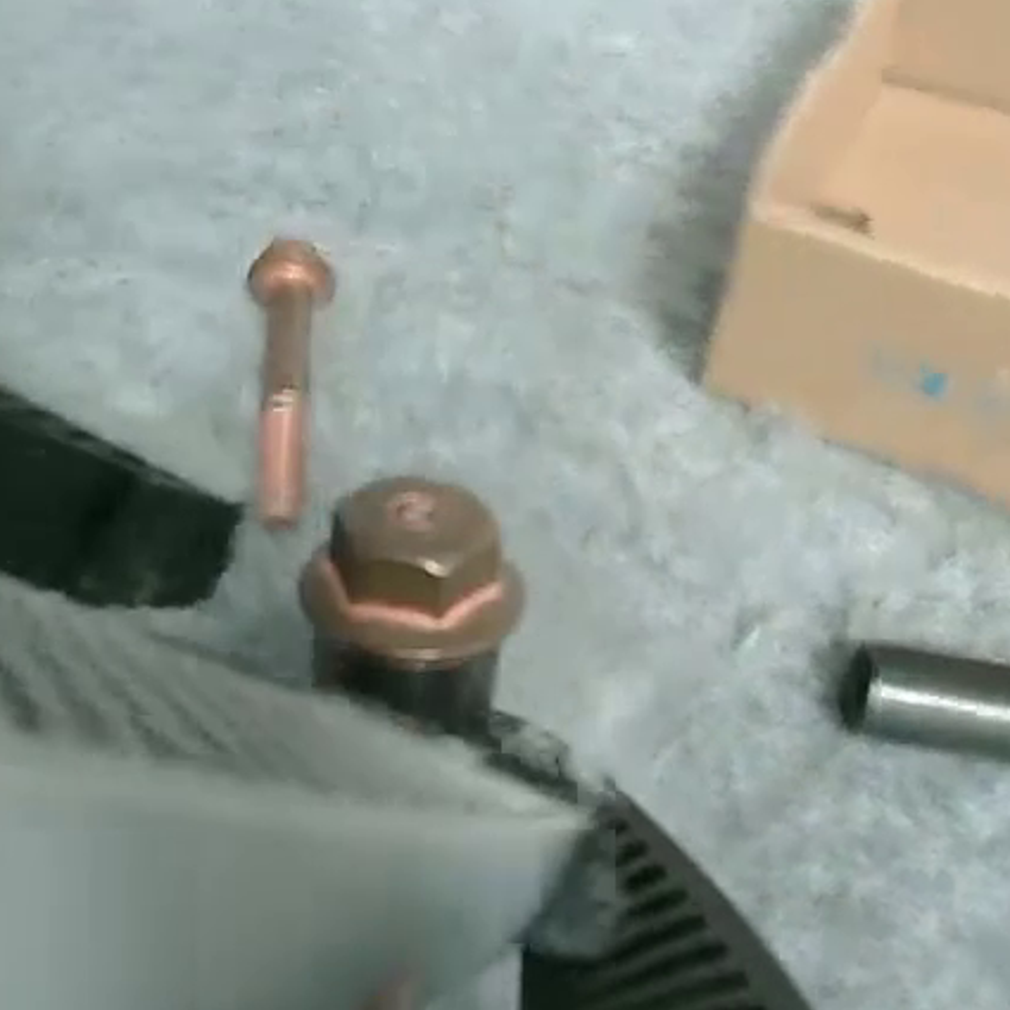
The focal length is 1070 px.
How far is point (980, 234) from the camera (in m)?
0.285
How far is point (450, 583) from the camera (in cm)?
9.3
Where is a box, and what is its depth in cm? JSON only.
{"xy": [996, 360], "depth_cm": 20.6}
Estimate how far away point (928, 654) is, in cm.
19.5
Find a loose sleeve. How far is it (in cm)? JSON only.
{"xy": [961, 699], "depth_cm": 18.9}
